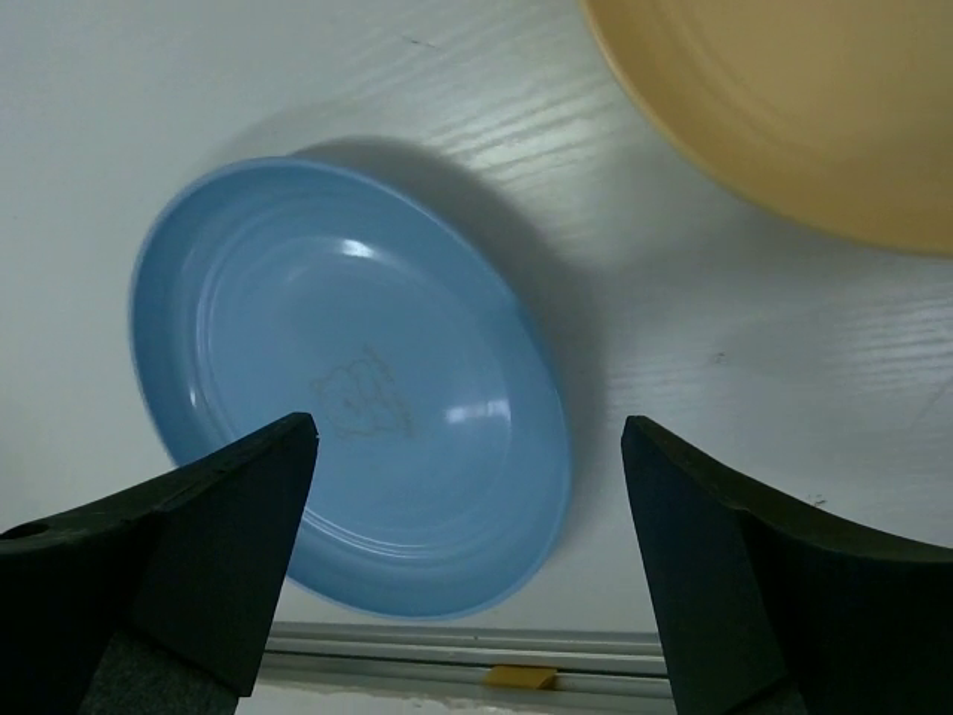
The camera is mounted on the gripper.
forward gap from fingertips along the approach axis to the orange-yellow plate at 812,103: 6.5 centimeters
the orange-yellow plate at 812,103 left/right from fingers: right by 8.9 centimeters
the blue plate at 295,286 ahead of fingertips along the approach axis: 9.2 centimeters
